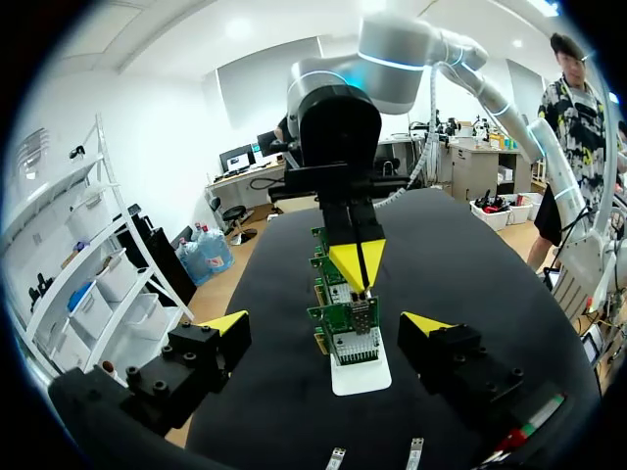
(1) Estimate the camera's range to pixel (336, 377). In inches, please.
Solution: About 9.5 in from the camera.
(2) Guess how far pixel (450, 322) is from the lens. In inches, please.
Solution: Roughly 10.6 in from the viewpoint.
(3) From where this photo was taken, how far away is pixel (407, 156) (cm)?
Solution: Its depth is about 253.6 cm.
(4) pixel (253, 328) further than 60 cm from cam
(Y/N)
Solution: N.
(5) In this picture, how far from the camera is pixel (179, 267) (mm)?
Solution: 1529 mm.
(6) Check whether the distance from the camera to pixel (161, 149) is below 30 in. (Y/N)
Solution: N.
